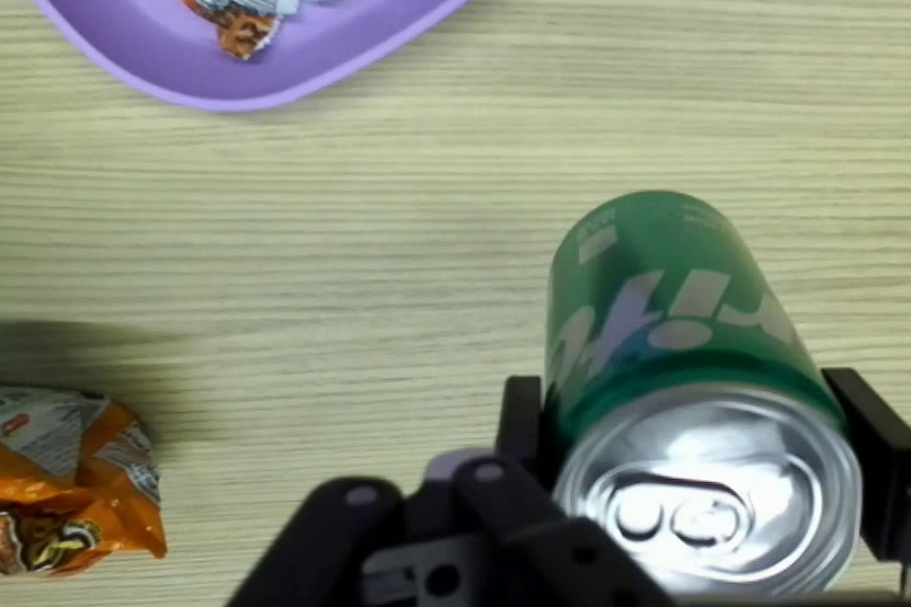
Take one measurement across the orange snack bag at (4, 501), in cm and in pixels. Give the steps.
Physical span: about 7.1 cm
Opposite edges: (1, 571), (10, 387)
Span in the image = sqrt((10 - 1)^2 + (571 - 387)^2) = 184 px
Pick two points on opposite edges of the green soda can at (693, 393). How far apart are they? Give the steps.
Physical span: about 4.9 cm
Opposite edges: (546, 406), (824, 383)
Span in the image = sqrt((824 - 546)^2 + (406 - 383)^2) = 279 px
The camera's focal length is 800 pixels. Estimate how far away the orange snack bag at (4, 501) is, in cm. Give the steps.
Depth = focal length * physical span / span in the image = 800 * 7.1 / 184 = 30.9 cm
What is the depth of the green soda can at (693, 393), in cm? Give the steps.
Depth = focal length * physical span / span in the image = 800 * 4.9 / 279 = 14.1 cm
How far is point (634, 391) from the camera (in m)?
0.132
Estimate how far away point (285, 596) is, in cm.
9.4
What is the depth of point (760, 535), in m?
0.137
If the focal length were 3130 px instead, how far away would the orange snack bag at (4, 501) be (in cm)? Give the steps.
Depth = focal length * physical span / span in the image = 3130 * 7.1 / 184 = 120.8 cm
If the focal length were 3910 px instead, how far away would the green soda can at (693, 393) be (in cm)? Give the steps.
Depth = focal length * physical span / span in the image = 3910 * 4.9 / 279 = 68.7 cm
